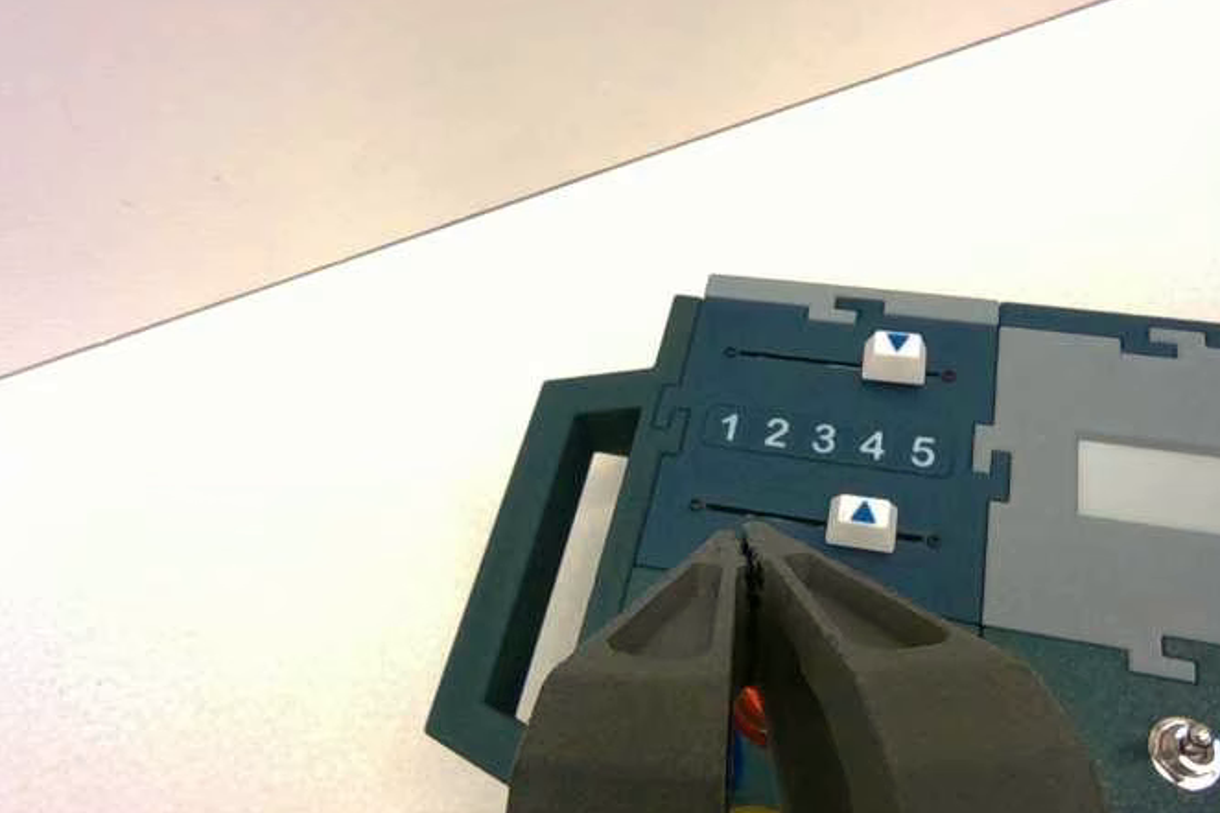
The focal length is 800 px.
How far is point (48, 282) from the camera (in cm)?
39.2
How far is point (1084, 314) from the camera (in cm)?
25.8
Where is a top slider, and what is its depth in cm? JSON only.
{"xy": [894, 356], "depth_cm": 24.4}
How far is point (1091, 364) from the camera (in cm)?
24.9
